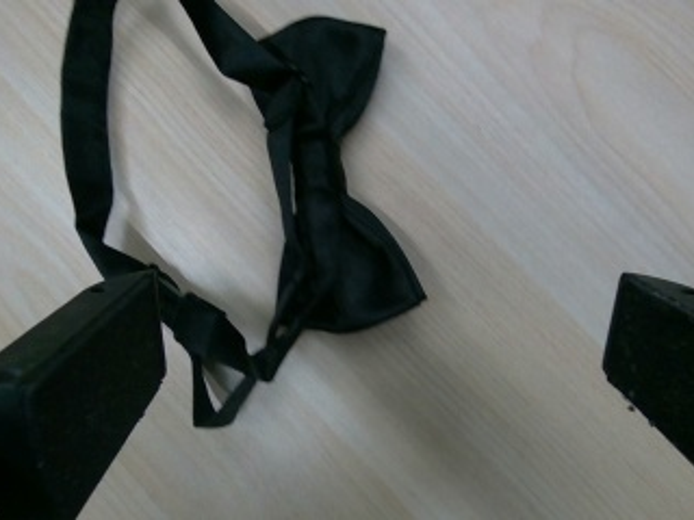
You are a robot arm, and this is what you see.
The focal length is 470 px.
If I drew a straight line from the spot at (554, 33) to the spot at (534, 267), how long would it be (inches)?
3.1in

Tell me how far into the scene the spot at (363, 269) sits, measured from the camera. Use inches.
5.7in

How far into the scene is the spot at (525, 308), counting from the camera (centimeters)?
15.3cm

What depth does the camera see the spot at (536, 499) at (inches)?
5.9in

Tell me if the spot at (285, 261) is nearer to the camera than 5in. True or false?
false

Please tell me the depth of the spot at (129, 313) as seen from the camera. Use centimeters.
7.7cm

